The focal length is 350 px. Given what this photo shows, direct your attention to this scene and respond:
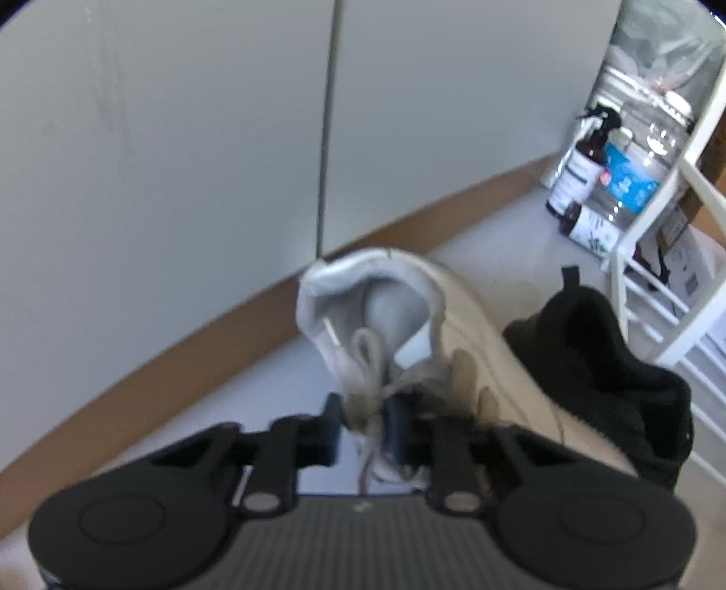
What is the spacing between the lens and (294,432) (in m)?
0.090

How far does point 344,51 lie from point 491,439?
0.163 metres

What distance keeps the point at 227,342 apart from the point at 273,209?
10.5cm

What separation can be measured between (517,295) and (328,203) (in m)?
0.254

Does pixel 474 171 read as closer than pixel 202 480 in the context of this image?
No

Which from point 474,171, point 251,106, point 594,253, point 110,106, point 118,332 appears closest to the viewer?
point 110,106

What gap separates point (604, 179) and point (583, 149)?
58 millimetres

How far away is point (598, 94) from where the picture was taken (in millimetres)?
387

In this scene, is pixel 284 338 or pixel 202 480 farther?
pixel 284 338

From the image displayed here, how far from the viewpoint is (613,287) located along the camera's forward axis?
34.9cm

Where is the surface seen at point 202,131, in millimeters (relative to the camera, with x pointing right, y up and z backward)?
(-62, 65, -113)

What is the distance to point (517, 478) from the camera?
61mm

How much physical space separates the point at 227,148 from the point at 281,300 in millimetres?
130

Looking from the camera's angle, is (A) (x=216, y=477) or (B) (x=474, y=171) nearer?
(A) (x=216, y=477)

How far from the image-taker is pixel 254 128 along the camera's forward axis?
5.06 inches

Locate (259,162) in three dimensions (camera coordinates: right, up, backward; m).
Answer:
(-0.047, 0.061, -0.143)

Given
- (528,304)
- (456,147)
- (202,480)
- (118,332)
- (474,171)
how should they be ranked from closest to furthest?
(202,480)
(118,332)
(456,147)
(474,171)
(528,304)

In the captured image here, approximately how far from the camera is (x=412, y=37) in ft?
0.465

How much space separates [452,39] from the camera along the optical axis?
157 mm

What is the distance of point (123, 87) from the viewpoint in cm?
7.7

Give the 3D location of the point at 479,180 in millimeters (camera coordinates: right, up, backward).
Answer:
(114, 114, -312)

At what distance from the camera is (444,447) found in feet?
0.264

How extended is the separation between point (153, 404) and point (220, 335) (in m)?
0.073
